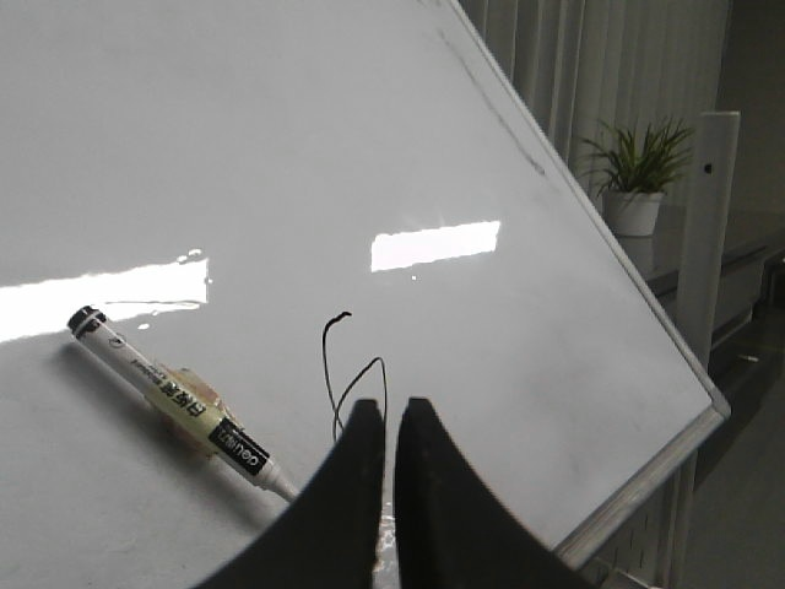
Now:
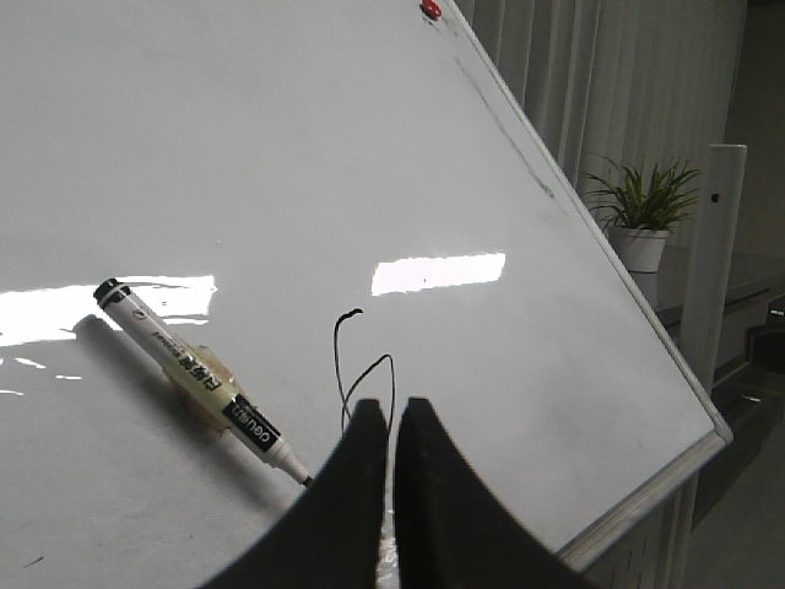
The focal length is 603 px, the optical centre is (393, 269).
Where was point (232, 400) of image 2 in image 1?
[218, 425]
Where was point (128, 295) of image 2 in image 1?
[103, 322]
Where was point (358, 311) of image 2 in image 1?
[347, 313]
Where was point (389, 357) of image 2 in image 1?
[380, 360]
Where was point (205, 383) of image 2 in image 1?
[189, 409]
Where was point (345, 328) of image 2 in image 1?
[333, 333]
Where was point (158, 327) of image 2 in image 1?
[137, 353]
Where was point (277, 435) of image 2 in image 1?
[266, 456]
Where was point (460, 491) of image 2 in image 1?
on the gripper
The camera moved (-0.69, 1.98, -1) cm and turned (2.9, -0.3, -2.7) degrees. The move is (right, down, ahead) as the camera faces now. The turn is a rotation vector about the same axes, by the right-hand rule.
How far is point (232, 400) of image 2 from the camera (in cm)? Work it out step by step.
In image 1: (218, 425)
Lens distortion: small
Corrected for the turn = (218, 425) rotated by (-2.9, 0.3, 2.7) degrees = (211, 449)
Parallax in y = 449 - 400 = 49 px
Pixels from centre = 449 - 269 = 180 px
Depth = (focal length · move down - pixels from centre · move ahead) / parallax = (603 · 1.98 - 180 · (-1)) / 49 = (1193.94 - (-180)) / 49 = 1373.94 / 49 = 28.0 cm
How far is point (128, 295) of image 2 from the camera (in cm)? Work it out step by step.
In image 1: (103, 322)
Lens distortion: small
Corrected for the turn = (103, 322) rotated by (-2.9, 0.3, 2.7) degrees = (102, 339)
Parallax in y = 339 - 295 = 44 px
Pixels from centre = 339 - 269 = 70 px
Depth = (focal length · move down - pixels from centre · move ahead) / parallax = (603 · 1.98 - 70 · (-1)) / 44 = (1193.94 - (-70)) / 44 = 1263.94 / 44 = 28.7 cm
